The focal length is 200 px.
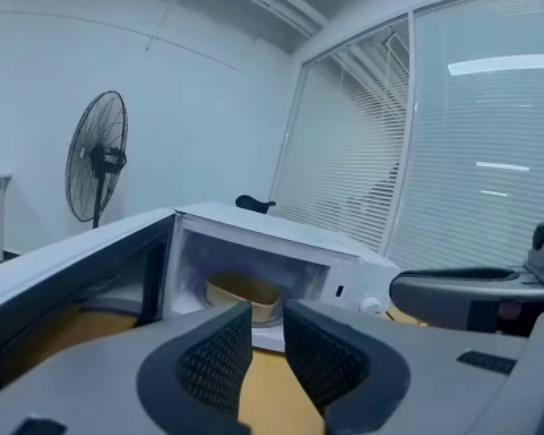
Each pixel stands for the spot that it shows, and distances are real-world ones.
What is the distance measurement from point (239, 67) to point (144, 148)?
114.3 cm

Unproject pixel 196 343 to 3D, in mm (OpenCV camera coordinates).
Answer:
(-28, 48, 65)

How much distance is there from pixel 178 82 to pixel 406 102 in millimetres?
1658

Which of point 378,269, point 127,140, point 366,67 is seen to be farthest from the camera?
point 127,140

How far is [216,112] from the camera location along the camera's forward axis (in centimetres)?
156.7

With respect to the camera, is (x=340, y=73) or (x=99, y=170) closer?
(x=99, y=170)

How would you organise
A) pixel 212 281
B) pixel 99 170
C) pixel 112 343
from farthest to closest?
1. pixel 99 170
2. pixel 212 281
3. pixel 112 343

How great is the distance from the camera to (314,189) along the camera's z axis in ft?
4.495

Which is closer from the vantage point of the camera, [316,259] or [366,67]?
[316,259]

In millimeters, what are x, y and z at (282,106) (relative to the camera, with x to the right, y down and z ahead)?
(113, -1141, 1860)

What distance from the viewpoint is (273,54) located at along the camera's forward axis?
171.0cm

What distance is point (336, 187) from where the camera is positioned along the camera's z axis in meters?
1.195

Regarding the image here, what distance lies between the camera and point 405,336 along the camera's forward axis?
0.057 m

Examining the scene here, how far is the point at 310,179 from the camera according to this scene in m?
1.414

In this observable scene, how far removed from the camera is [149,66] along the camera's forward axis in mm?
1193

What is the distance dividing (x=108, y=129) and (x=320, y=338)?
1.637 metres

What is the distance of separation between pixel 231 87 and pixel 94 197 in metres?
1.441

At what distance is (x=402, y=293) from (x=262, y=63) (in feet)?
7.343

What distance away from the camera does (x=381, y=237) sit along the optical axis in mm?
895

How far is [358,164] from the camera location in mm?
1076

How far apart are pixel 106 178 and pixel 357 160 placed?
1551 millimetres

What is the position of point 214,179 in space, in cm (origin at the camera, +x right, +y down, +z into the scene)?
(-50.5, -32.5, 166.6)

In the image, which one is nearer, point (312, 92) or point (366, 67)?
point (366, 67)
